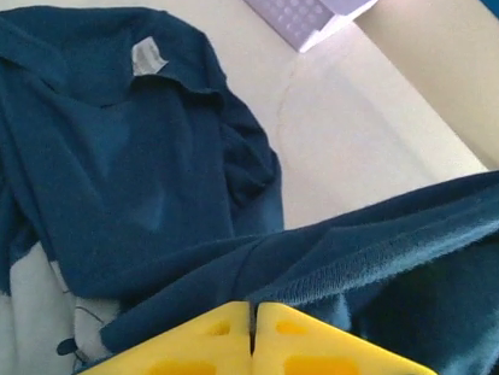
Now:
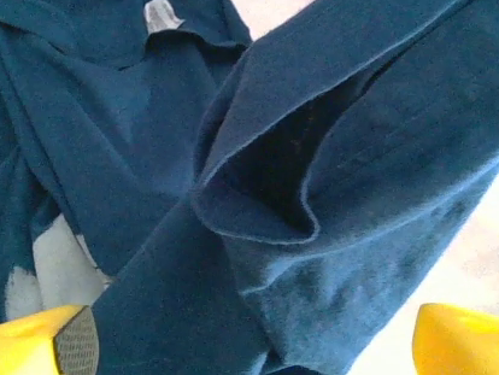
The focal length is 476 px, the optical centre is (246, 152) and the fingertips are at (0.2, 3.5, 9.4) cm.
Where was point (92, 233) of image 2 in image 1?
[66, 260]
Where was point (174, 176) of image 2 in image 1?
[144, 212]
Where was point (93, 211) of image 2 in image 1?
[68, 240]
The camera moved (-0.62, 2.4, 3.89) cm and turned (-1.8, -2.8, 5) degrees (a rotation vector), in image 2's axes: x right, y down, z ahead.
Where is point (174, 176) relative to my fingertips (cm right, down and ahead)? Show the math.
In image 1: (144, 212)
Lens distortion: small
Corrected for the turn = (144, 212) rotated by (1.8, 2.8, -5) degrees = (173, 204)
Disparity in y = 204 - 176 = 28 px
Pixels from centre = 204 - 152 = 52 px
Depth = (focal length * move down - pixels from centre * move ahead) / disparity = (476 * 2.4 - 52 * 3.89) / 28 = (1142.4 - 202.28) / 28 = 940.12 / 28 = 33.6 cm
Right of the camera = (x - centre x) * depth / focal length = (174 - 246) * 33.6 / 476 = -5.1 cm
Down from the camera = (y - centre y) * depth / focal length = (176 - 152) * 33.6 / 476 = 1.7 cm
Offset = (right, down, depth) - fingertips = (-5.1, 1.7, 33.6) - (0.2, 3.5, 9.4) = (-5.3, -1.8, 24.2) cm
Is that point where the fingertips would close? no
